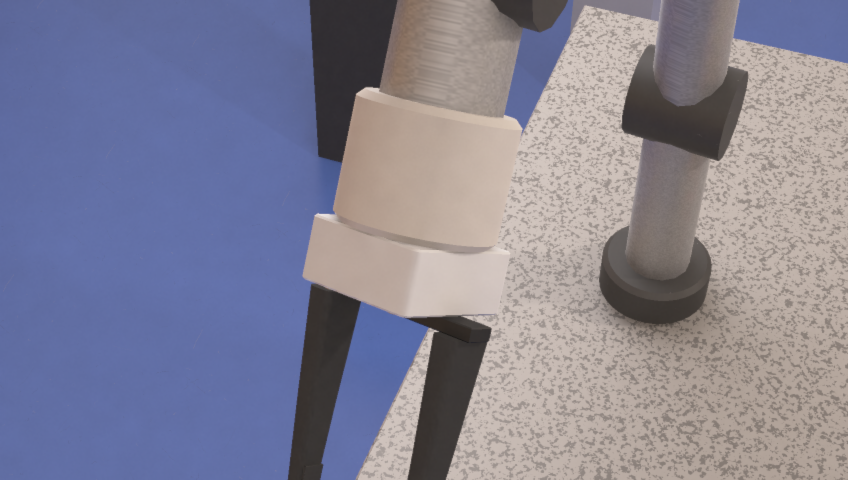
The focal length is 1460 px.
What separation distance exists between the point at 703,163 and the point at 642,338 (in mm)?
158

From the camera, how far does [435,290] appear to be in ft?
1.815

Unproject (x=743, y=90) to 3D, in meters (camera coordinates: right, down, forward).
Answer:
(0.226, -0.106, 1.033)

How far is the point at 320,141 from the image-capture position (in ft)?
7.993

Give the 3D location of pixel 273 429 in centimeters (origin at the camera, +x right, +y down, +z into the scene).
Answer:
(-21.3, 26.8, 206.8)

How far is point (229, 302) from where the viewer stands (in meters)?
2.236

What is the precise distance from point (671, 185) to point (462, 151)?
54.4 centimetres

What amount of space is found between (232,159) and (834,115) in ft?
4.372

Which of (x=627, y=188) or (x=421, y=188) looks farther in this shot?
(x=627, y=188)

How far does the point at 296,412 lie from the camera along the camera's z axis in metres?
0.609

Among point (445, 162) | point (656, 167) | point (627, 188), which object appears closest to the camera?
point (445, 162)

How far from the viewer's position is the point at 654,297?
1.123 metres

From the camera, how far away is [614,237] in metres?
1.164

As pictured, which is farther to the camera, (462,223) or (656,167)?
(656,167)

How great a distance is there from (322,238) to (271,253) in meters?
1.750

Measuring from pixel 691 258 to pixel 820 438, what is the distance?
6.78 inches

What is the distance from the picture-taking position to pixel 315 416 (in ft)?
1.990

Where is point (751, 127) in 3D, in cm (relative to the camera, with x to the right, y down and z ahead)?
(29.4, -10.1, 131.2)

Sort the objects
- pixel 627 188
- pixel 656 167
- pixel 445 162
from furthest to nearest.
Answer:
pixel 627 188, pixel 656 167, pixel 445 162

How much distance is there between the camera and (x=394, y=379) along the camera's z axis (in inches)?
83.98

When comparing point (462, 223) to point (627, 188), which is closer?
point (462, 223)

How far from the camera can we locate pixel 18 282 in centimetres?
226.1

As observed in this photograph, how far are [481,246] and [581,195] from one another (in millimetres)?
699
